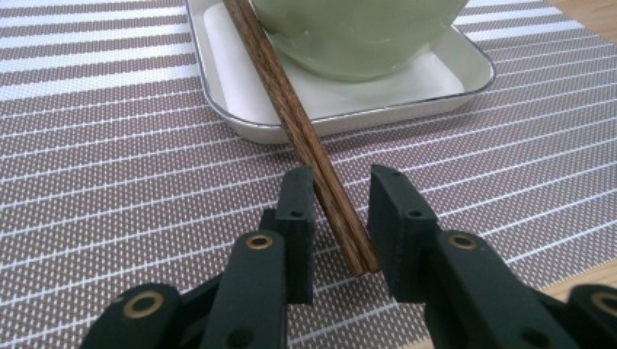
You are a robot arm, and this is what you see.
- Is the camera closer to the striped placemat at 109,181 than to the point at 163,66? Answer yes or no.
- Yes.
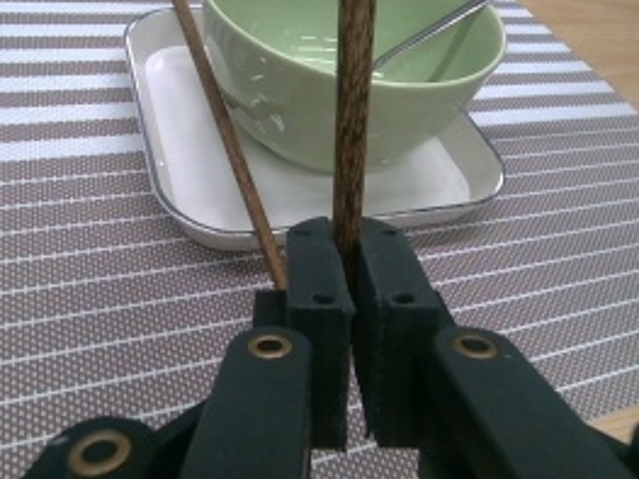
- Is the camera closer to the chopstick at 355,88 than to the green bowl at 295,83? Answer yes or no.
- Yes.
